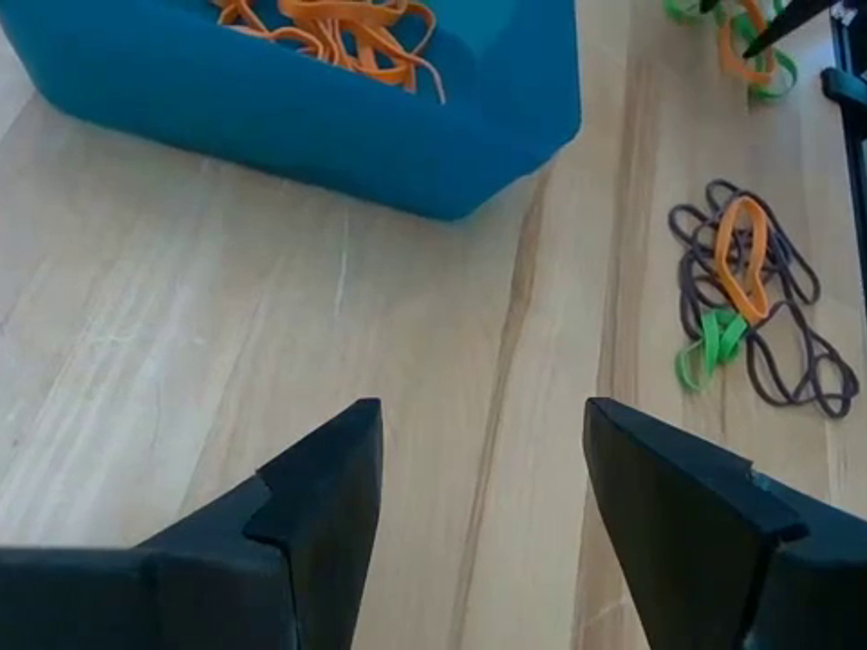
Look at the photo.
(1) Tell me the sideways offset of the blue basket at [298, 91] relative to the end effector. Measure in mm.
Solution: 49 mm left
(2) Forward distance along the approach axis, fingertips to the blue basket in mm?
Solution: approximately 90 mm
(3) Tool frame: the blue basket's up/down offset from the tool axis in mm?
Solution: 63 mm up
